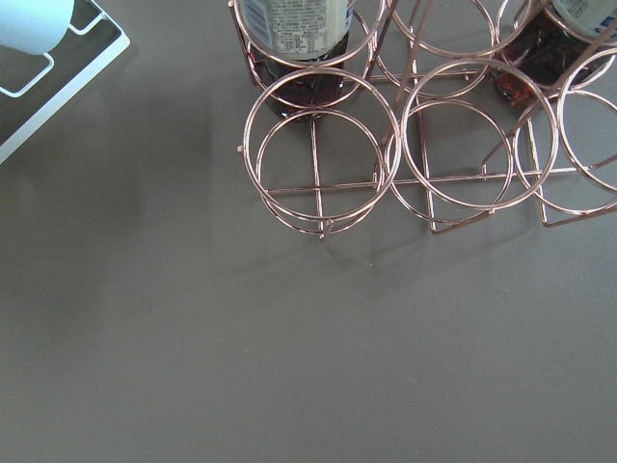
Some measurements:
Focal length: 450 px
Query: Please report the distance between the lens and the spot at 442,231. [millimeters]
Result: 335 mm
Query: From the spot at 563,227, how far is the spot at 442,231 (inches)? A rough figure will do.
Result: 4 in
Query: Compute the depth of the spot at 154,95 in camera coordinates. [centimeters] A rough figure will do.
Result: 37 cm
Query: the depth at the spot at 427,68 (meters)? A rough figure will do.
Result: 0.38 m
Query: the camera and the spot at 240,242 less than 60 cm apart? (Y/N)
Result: Y
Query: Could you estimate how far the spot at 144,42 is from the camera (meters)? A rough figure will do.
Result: 0.38 m
